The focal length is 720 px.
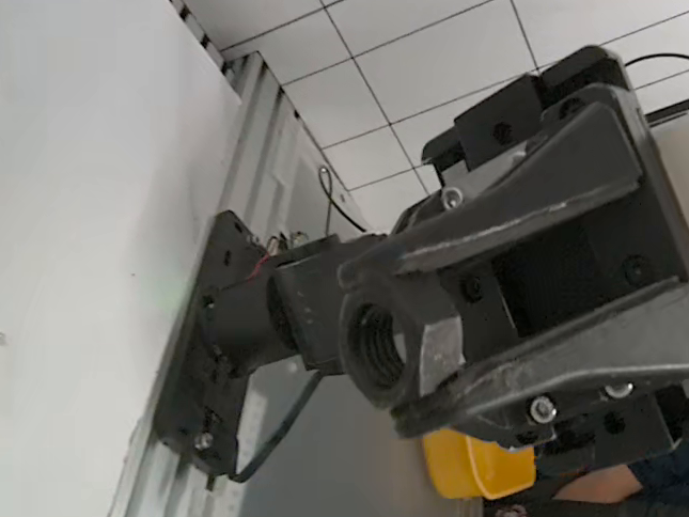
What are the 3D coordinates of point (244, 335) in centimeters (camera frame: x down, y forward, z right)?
(5.4, 53.5, -6.9)

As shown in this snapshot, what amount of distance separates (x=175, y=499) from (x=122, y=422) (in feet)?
0.21

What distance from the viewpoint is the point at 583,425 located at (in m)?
0.19

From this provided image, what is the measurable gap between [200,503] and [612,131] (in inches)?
16.50

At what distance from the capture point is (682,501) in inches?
44.13

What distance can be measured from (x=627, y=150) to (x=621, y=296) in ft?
0.11

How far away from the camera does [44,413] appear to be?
41.4cm

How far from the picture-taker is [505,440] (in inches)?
6.53

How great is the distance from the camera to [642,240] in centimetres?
17.1

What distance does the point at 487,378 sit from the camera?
15.2 centimetres

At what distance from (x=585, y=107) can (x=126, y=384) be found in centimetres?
37.8

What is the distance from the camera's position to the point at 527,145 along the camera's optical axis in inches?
6.68

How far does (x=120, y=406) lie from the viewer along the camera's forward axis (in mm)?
464

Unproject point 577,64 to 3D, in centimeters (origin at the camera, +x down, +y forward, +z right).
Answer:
(-5.0, 19.3, 6.5)

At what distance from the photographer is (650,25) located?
2.199 ft

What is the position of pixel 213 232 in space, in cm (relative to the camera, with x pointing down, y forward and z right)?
(-1.9, 59.4, -10.0)

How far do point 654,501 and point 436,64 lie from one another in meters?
0.81

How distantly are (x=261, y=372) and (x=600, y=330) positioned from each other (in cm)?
47.0
